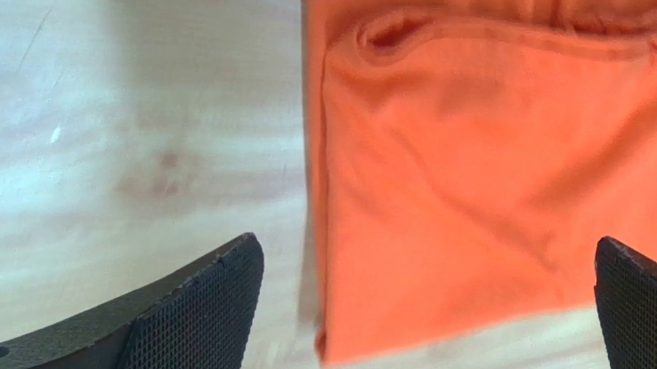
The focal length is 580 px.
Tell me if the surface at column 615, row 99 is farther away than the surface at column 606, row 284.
yes
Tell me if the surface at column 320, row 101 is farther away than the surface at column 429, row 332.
no
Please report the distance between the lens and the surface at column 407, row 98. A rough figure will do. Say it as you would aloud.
nine inches
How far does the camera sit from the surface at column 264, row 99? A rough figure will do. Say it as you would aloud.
ten inches
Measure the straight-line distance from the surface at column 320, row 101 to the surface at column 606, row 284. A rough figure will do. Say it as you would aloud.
six inches
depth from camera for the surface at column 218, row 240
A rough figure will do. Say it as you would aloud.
ten inches
